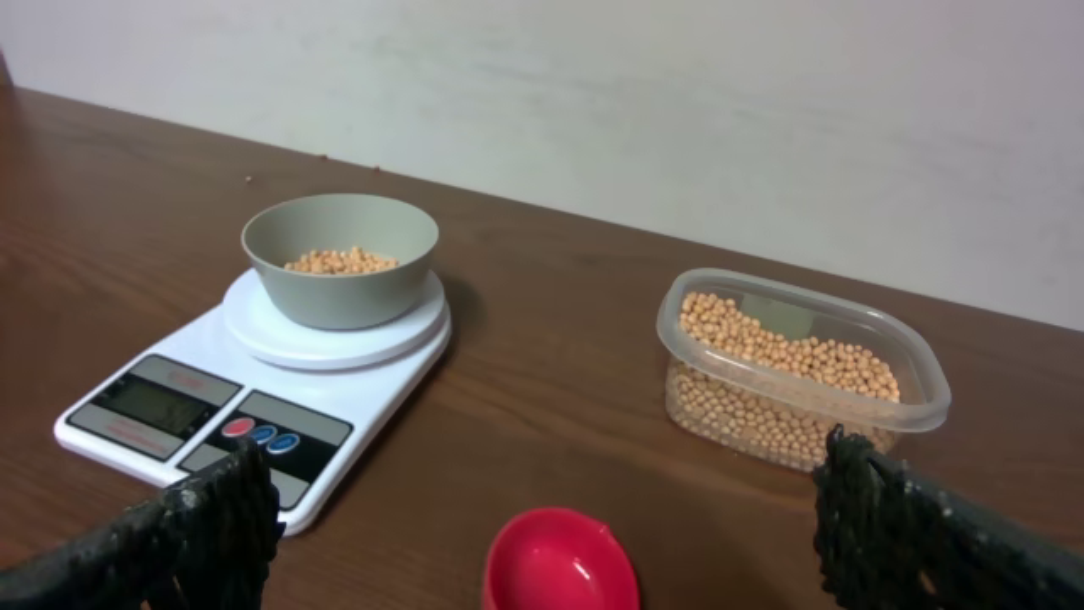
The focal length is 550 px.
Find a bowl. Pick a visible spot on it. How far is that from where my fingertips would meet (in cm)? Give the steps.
Where the fingertips would meet: at (535, 503), depth: about 9.5 cm
Bowl: at (341, 256), depth: about 38.8 cm
Forward = object depth - fingertip depth = 38.8 - 9.5 = 29.3 cm
Right of the fingertips: about -13.8 cm
Down from the fingertips: about -6.7 cm
Straight-line distance = sqrt(forward^2 + right^2 + down^2) = sqrt(29.3^2 + (-13.8)^2 + (-6.7)^2) = 33.1 cm
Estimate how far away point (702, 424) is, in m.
0.34
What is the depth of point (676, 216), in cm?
60.9
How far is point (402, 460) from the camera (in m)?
0.30
